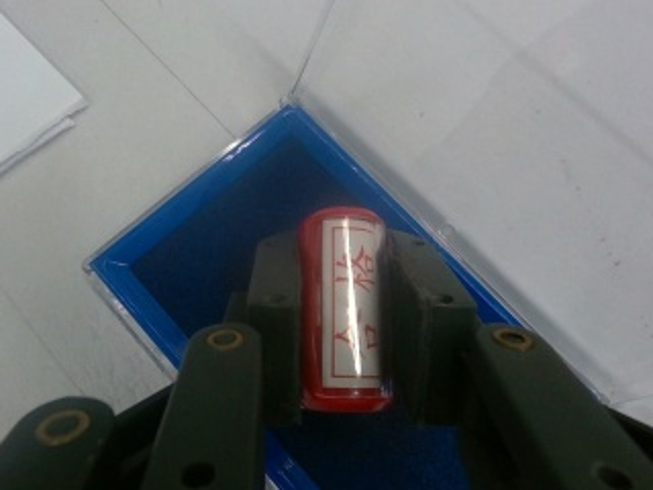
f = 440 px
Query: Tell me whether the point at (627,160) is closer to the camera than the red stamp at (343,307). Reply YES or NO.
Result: NO
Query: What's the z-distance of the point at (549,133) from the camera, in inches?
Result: 6.9 inches
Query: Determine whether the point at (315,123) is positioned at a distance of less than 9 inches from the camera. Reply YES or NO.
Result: YES
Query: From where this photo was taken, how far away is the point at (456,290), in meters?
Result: 0.082 meters
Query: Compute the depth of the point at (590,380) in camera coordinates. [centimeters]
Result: 15.1 centimeters
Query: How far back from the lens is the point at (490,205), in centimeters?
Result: 16.3 centimeters
